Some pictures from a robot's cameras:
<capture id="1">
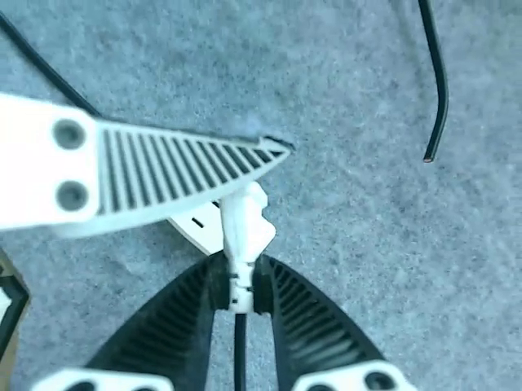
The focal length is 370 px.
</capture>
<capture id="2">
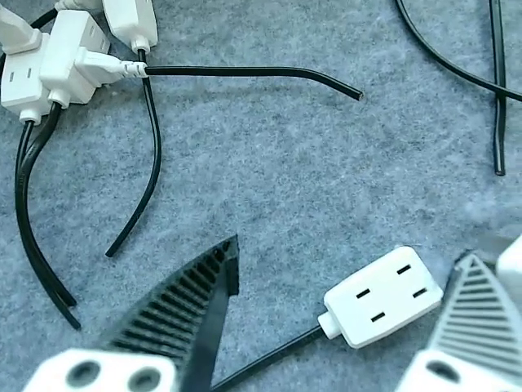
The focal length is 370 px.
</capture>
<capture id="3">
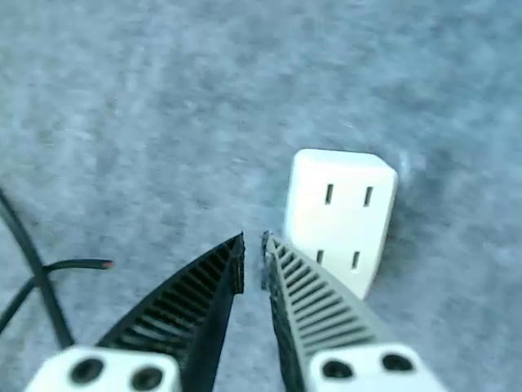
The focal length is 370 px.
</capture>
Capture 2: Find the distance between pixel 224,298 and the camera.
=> It's roughly 10.7 centimetres from the lens.
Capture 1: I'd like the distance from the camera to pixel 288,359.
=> About 8.4 centimetres from the camera.
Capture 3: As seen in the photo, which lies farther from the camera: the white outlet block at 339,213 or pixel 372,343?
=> The white outlet block at 339,213.
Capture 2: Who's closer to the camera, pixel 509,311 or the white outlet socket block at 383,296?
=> Pixel 509,311 is nearer.
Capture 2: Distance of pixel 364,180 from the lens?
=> Approximately 20.1 centimetres.
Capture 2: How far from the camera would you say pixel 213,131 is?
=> About 21.9 centimetres from the camera.
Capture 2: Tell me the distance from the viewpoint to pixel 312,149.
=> 20.8 centimetres or so.
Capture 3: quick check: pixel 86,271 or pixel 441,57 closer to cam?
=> Pixel 441,57, it seems.
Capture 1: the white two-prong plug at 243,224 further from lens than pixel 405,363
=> no
